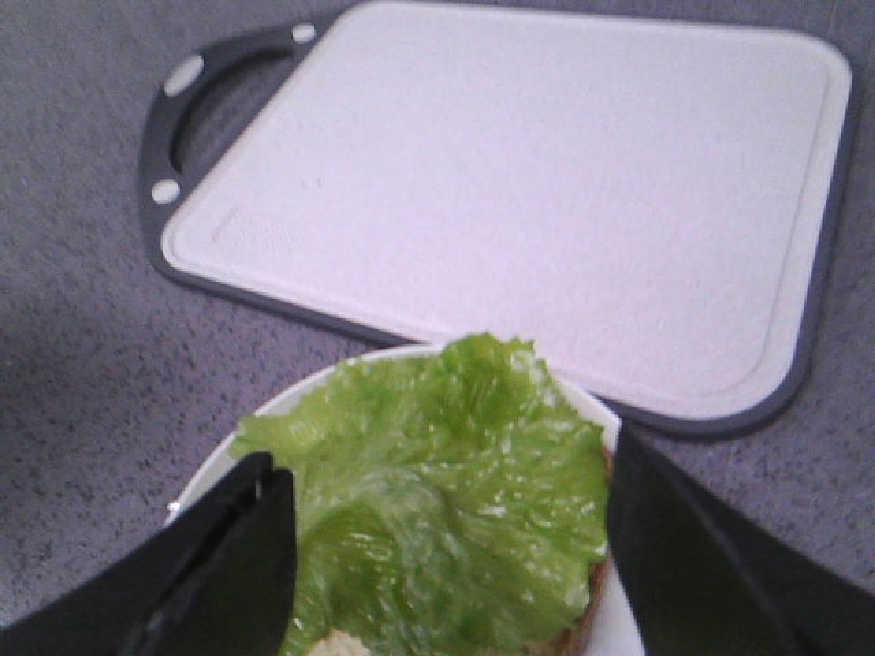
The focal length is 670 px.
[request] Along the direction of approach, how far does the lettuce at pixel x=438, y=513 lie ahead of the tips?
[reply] 68 millimeters
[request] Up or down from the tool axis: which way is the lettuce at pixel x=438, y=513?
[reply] Down
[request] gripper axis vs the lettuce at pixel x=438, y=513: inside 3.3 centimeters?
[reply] No
